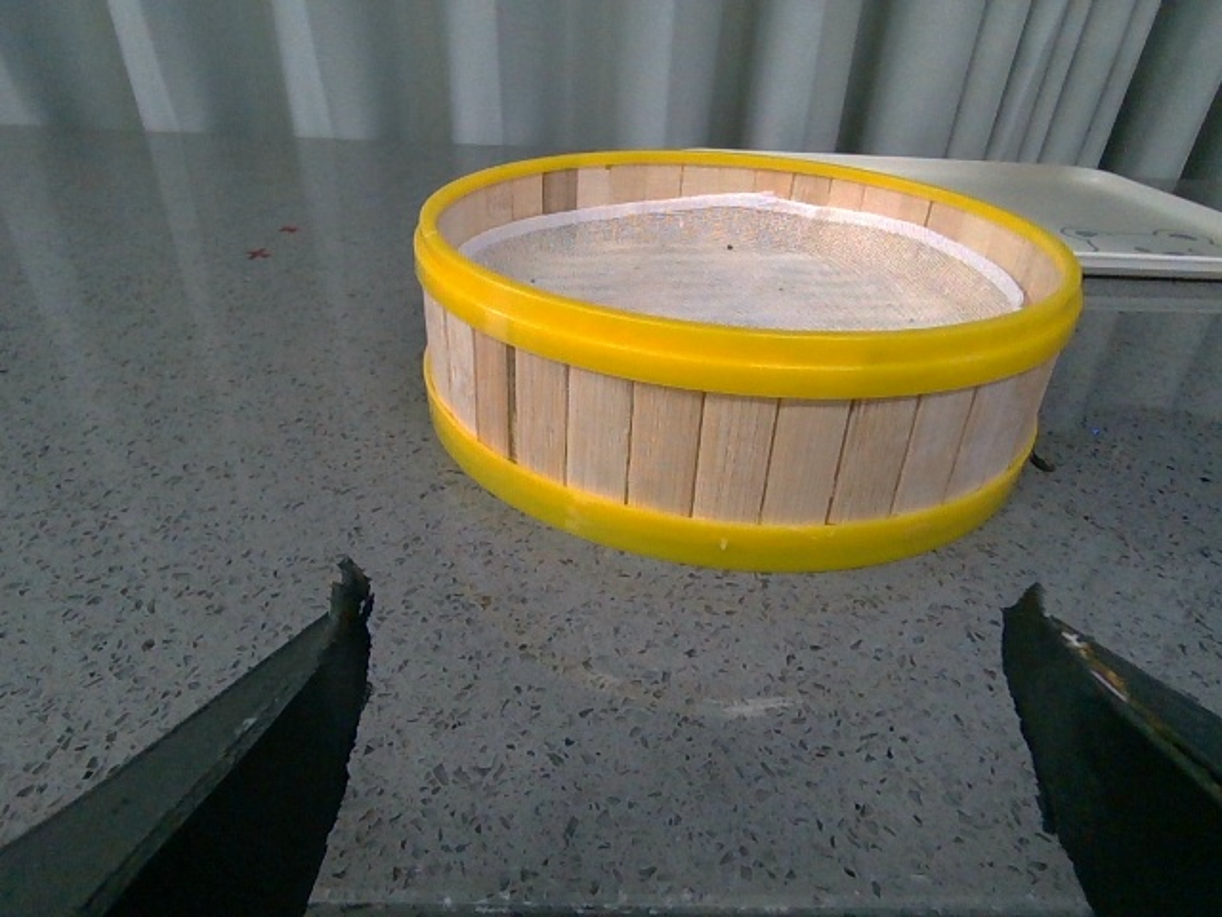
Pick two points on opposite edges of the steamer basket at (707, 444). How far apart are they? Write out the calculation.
Physical size ~ 17.5 cm
Opposite edges: (429, 331), (1043, 390)
Size in the image = sqrt((1043 - 429)**2 + (390 - 331)**2) = 617 px
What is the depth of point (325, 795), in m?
0.087
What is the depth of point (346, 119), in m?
0.693
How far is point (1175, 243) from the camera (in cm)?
52.4
